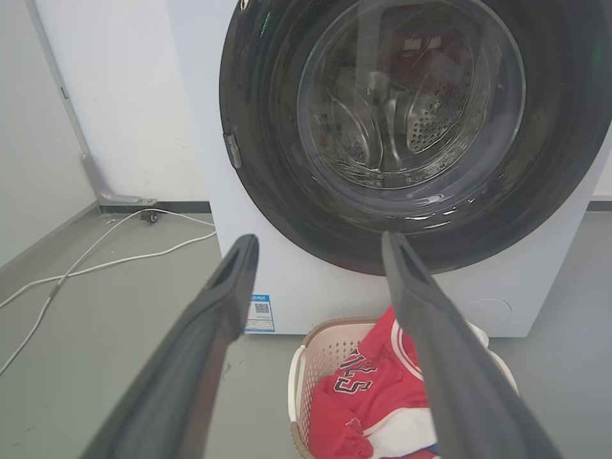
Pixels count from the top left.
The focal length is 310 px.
The z-distance from the camera to the spot at 147,166 is 46 inches.
Relative to the camera, the spot at 142,243 sits at a depth of 43 inches.
From the look of it, the spot at 444,83 is 16 inches from the camera.
Looking through the camera, the spot at 308,63 is about 16 inches away.
From the camera's viewpoint, the closer of the spot at 107,172 and the spot at 13,16 is the spot at 13,16.
Measured from the camera, the spot at 416,78 is 16 inches away.
A string stretched from the spot at 107,172 to the spot at 142,243 would measure 13 inches.
